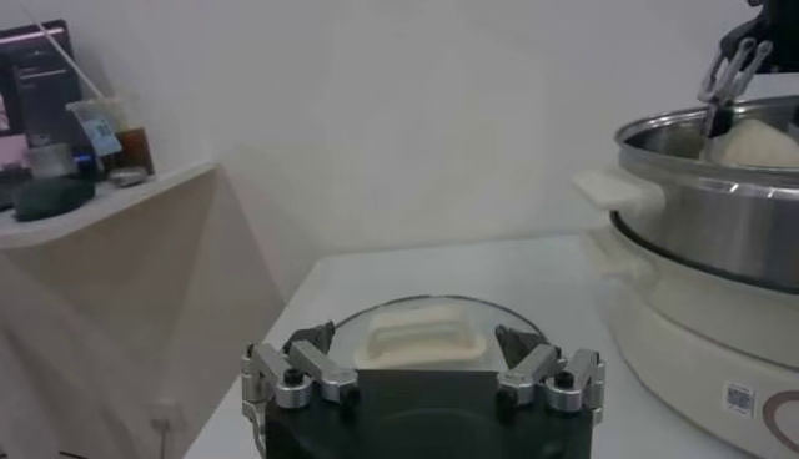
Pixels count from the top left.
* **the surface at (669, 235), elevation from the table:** 16.8 cm
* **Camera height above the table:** 31.8 cm
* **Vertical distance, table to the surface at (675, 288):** 12.7 cm
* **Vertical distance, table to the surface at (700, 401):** 4.0 cm
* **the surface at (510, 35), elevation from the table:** 31.6 cm
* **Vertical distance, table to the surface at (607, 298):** 0.0 cm
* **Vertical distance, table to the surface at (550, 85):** 23.8 cm
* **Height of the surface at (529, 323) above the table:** 0.0 cm
